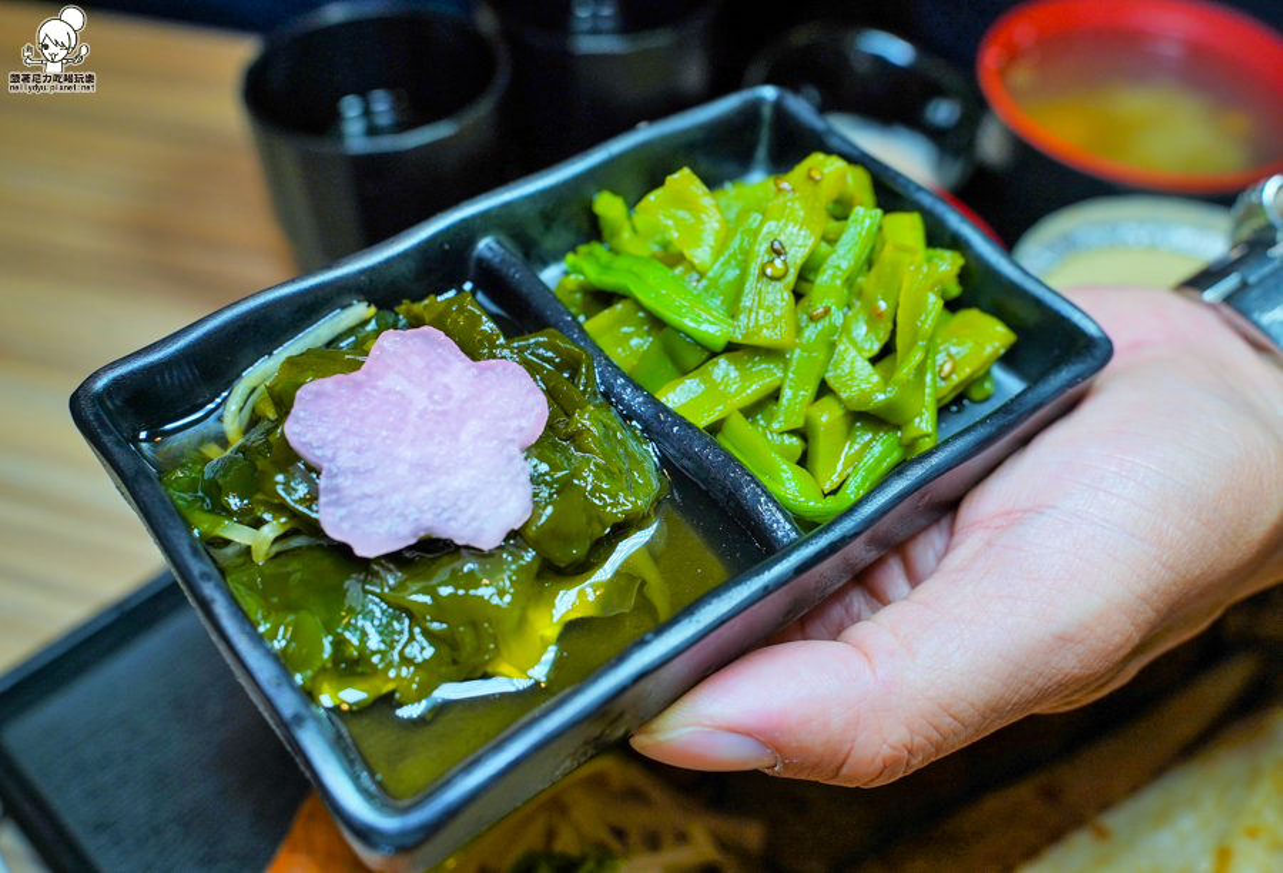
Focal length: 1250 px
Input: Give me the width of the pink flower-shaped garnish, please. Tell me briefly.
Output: Something like 36 mm.
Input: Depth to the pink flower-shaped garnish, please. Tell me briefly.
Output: About 185 mm.
